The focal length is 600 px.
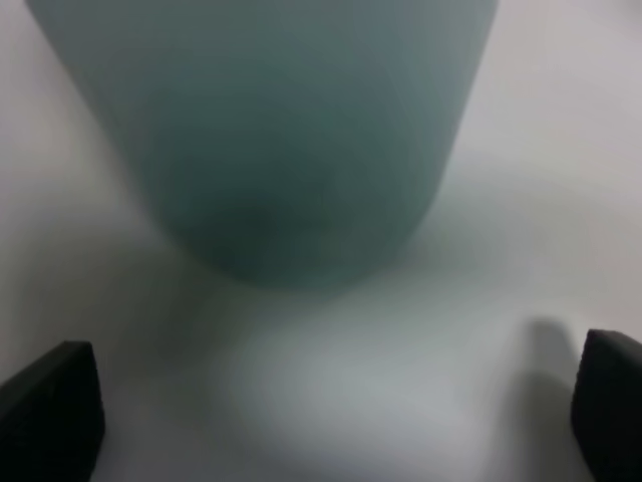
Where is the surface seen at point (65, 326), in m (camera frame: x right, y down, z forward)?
(-0.050, 0.016, 0.121)

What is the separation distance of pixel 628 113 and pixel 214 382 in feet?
0.38

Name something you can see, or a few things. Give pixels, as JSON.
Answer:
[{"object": "teal cup", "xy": [270, 140]}]

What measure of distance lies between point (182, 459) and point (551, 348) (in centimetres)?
7.2

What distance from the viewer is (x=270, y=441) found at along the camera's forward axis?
109mm

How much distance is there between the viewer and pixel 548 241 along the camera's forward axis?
0.13 m

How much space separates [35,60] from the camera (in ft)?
0.51

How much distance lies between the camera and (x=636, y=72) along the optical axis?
0.15 meters

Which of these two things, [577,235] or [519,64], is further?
[519,64]

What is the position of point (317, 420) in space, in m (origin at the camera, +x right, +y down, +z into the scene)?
(0.000, 0.032, 0.111)

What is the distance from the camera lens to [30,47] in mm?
158

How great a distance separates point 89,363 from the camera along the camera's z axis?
11.8cm

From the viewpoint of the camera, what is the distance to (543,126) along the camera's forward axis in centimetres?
14.5

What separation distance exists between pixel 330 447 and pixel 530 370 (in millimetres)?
41

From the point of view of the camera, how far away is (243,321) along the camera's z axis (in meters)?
0.12

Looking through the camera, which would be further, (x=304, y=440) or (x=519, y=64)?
(x=519, y=64)

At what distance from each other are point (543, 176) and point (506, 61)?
1.41 inches

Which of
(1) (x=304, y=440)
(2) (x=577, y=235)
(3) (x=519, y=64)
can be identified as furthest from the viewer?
(3) (x=519, y=64)
